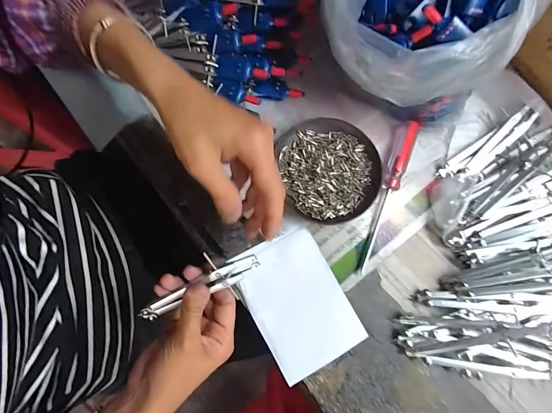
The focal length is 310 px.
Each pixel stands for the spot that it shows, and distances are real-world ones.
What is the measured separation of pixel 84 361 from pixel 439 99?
1.548 ft

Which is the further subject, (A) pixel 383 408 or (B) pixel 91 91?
(B) pixel 91 91

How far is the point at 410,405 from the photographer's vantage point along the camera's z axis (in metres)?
0.310

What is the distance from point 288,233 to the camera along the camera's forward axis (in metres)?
0.335

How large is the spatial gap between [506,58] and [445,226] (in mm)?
162

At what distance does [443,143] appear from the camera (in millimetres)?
362

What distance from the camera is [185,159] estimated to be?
0.720 feet

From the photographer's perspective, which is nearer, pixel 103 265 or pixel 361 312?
pixel 361 312

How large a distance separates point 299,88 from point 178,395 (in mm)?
327

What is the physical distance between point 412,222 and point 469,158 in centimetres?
9.9

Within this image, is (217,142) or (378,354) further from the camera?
(378,354)

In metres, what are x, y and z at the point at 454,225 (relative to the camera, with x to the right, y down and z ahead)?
(0.187, 0.020, 0.328)

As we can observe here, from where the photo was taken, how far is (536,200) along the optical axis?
1.055ft

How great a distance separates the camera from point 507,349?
301 millimetres

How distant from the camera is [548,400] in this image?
31.2 cm

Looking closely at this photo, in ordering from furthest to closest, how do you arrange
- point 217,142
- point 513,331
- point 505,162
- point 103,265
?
point 103,265, point 505,162, point 513,331, point 217,142

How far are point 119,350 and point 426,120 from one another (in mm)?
448

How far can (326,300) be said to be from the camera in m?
0.325

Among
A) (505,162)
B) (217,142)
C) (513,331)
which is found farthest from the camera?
(505,162)

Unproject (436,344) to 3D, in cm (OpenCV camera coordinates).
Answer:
(15.8, 13.6, 30.6)

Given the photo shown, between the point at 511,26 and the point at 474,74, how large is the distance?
0.133 feet

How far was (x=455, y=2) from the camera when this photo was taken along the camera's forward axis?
10.53 inches

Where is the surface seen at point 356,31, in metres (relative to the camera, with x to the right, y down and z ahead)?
(0.069, -0.150, 0.265)
